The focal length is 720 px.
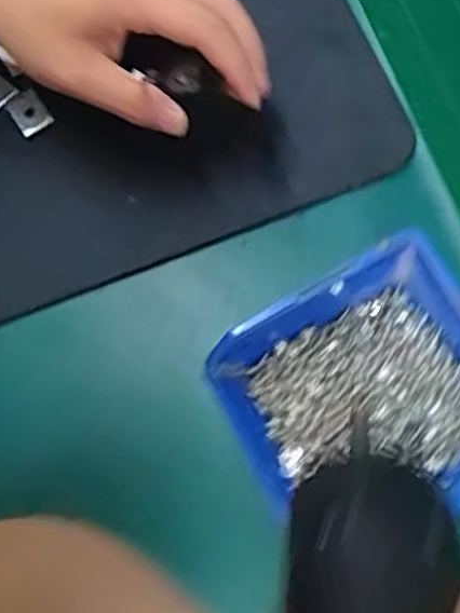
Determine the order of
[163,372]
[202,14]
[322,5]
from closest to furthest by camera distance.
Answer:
[202,14] → [163,372] → [322,5]

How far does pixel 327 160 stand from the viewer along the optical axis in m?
0.409

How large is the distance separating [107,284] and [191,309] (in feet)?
0.165

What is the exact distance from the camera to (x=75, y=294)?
411 millimetres

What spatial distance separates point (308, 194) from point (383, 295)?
0.074 metres

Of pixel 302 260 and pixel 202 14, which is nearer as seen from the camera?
pixel 202 14

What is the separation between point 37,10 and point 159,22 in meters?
0.058

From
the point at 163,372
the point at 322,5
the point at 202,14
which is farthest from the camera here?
the point at 322,5

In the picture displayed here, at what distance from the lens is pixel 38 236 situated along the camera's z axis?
420mm

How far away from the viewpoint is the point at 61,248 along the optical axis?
41.7 cm

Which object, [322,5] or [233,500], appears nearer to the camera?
[233,500]

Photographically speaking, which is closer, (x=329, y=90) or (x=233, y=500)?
(x=233, y=500)

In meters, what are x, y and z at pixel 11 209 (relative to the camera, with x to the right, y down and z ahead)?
(-0.126, -0.057, 0.423)

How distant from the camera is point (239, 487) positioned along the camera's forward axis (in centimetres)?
35.9

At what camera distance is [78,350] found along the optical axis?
1.325 ft

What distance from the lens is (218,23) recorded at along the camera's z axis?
0.338m

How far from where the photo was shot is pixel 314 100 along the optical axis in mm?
421

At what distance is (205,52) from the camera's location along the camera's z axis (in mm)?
335

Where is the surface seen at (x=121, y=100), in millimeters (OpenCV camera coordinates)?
(-53, -101, 349)

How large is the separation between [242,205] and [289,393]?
11.2cm

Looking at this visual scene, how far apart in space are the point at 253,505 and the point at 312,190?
170 millimetres

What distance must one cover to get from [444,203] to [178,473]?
20.3cm

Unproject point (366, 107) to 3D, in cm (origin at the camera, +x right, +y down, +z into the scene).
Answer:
(8.2, -12.0, 41.7)
